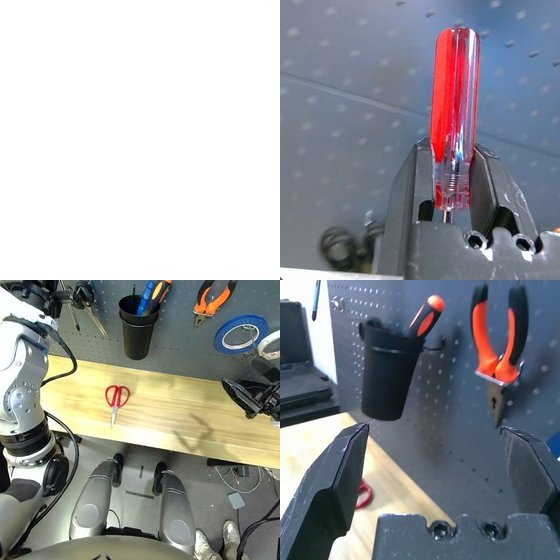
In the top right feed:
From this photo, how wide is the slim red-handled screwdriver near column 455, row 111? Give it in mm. 22 millimetres.
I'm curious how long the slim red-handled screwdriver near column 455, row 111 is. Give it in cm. 8.8 centimetres.
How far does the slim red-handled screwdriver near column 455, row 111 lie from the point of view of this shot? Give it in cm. 11.4 centimetres.
